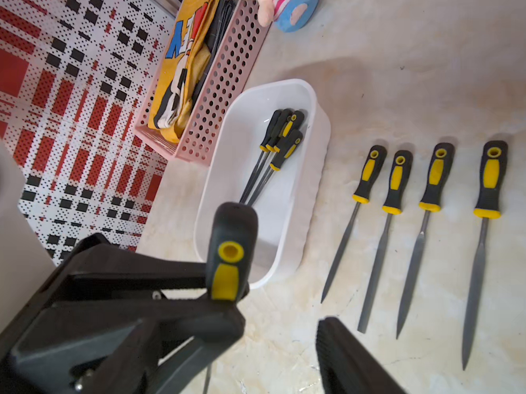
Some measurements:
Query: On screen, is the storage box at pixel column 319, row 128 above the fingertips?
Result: Yes.
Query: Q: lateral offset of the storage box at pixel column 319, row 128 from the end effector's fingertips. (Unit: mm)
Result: 98 millimeters right or so.
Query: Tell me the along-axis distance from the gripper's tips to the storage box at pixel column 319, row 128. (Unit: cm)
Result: 25.0 centimeters more.
